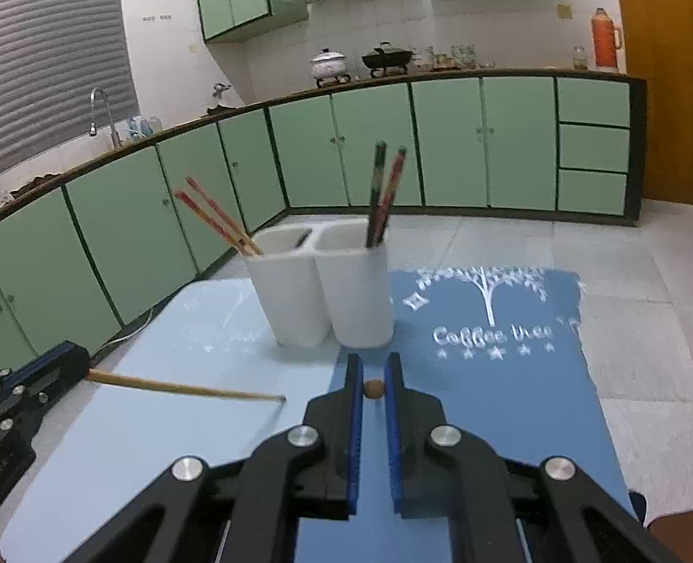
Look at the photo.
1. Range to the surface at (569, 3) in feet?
4.6
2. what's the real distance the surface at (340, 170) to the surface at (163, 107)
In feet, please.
4.2
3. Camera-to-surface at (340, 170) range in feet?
7.1
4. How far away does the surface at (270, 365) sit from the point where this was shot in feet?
1.3
